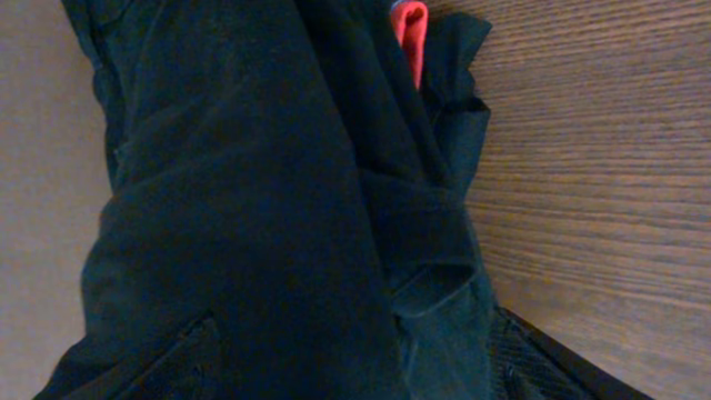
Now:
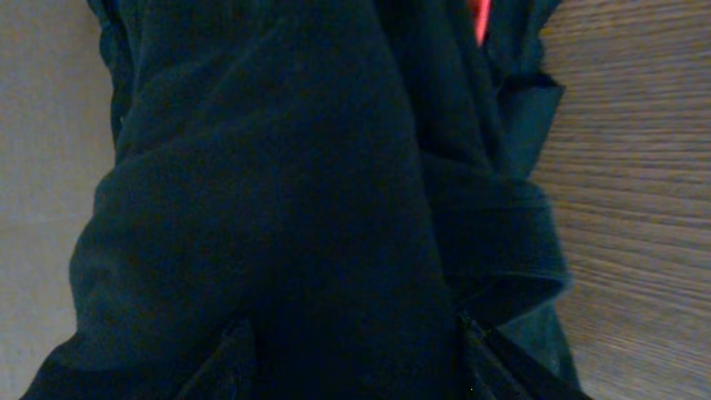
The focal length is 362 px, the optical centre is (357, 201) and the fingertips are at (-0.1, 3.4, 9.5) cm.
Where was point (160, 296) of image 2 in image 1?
[156, 296]
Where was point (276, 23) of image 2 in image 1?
[242, 80]
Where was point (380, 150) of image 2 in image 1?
[327, 172]
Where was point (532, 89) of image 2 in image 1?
[465, 113]
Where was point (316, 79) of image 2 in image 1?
[275, 119]
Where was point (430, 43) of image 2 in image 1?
[367, 85]
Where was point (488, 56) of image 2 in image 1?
[428, 87]
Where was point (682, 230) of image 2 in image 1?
[590, 223]
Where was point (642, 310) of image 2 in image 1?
[567, 293]
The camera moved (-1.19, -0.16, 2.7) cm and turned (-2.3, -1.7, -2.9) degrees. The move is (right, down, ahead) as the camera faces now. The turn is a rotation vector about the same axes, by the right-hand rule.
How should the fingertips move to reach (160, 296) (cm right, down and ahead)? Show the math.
In image 1: (156, 296)
Lens distortion: small
With the camera's turn undone = (156, 296) rotated by (2.3, 1.7, 2.9) degrees = (168, 270)
Disparity in y = 270 − 296 = -26 px
Pixels from centre = 270 − 201 = 69 px
Depth = (focal length × move down − pixels from centre × move ahead) ÷ disparity = (362 × (-0.16) − 69 × 2.7) ÷ (-26) = (-57.92 − 186.3) ÷ (-26) = -244.22 ÷ (-26) = 9.4 cm
Right of the camera = (x − centre x) × depth ÷ focal length = (160 − 357) × 9.4 ÷ 362 = -5.1 cm
Down from the camera = (y − centre y) × depth ÷ focal length = (296 − 201) × 9.4 ÷ 362 = 2.5 cm
Offset = (right, down, depth) − fingertips = (-5.1, 2.5, 9.4) − (-0.1, 3.4, 9.5) = (-5.0, -0.9, -0.1) cm
If I closed now, would that point be between the fingertips? no
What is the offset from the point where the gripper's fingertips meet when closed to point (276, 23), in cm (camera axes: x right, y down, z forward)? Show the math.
In image 1: (242, 80)
Lens distortion: small
With the camera's turn undone = (242, 80) rotated by (2.3, 1.7, 2.9) degrees = (259, 59)
Disparity in y = 59 − 23 = 36 px
Pixels from centre = 59 − 201 = -142 px
Depth = (focal length × move down − pixels from centre × move ahead) ÷ disparity = (362 × (-0.16) − (-142) × 2.7) ÷ 36 = (-57.92 − (-383.4)) ÷ 36 = 325.48 ÷ 36 = 9.0 cm
Right of the camera = (x − centre x) × depth ÷ focal length = (276 − 357) × 9.0 ÷ 362 = -2.0 cm
Down from the camera = (y − centre y) × depth ÷ focal length = (23 − 201) × 9.0 ÷ 362 = -4.4 cm
Offset = (right, down, depth) − fingertips = (-2.0, -4.4, 9.0) − (-0.1, 3.4, 9.5) = (-1.9, -7.8, -0.5) cm
If I closed now, would that point be between the fingertips? no
